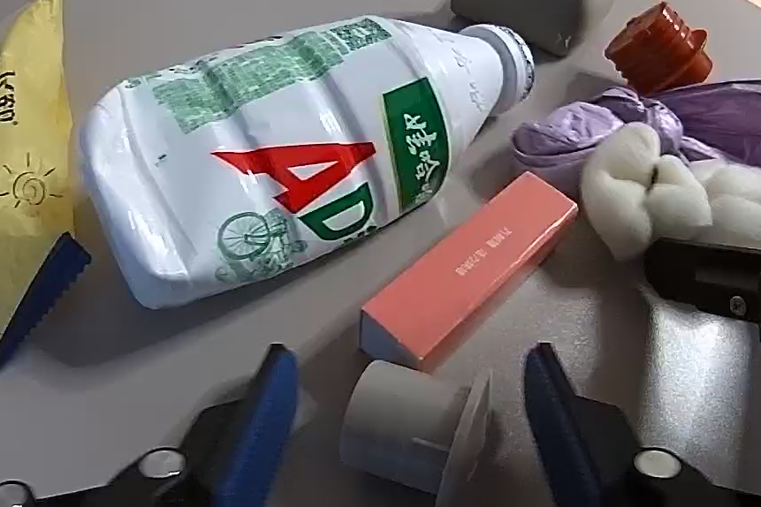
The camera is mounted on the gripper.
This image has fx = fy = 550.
the small box at [413, 322] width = 2 centimetres.
depth reading for the small box at [413, 322] = 12 centimetres.
distance from camera to the yellow wrapper at [25, 119] = 13 centimetres.
real distance the yellow wrapper at [25, 119] to the small box at [413, 322] = 13 centimetres.
